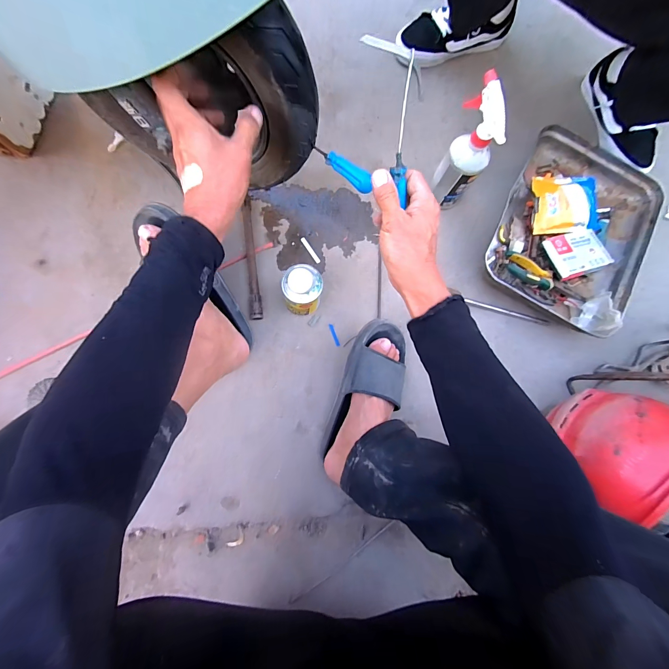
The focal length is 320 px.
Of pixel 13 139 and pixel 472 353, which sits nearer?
pixel 472 353

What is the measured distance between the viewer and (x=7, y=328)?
20.85 inches

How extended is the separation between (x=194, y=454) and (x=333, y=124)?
0.690 m

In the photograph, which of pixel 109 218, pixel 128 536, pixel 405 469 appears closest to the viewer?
pixel 405 469

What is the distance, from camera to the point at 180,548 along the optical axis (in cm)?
52.2

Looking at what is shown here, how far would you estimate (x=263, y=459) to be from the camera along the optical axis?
544 mm

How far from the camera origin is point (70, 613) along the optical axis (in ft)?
0.557

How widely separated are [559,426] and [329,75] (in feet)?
2.595

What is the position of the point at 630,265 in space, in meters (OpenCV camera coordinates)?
(0.554, -0.130, 0.592)

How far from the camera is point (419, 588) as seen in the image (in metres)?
0.540

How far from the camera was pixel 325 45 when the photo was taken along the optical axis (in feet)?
2.176

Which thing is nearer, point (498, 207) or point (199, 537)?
point (199, 537)

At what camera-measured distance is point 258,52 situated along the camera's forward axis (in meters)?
0.312

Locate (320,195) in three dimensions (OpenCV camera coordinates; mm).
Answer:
(-28, -275, 625)

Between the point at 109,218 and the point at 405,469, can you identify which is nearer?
the point at 405,469

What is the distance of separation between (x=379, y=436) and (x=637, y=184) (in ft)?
2.317

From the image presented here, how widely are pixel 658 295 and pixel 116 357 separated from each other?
3.050 feet

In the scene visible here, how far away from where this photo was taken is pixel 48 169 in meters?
0.586

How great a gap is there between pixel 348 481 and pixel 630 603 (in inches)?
12.57

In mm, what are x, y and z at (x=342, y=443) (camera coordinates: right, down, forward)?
(12, 167, 486)

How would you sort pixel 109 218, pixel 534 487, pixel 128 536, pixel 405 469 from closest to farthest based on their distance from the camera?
pixel 534 487 < pixel 405 469 < pixel 128 536 < pixel 109 218

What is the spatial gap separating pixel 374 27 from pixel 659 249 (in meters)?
0.765

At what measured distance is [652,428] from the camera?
41.9cm
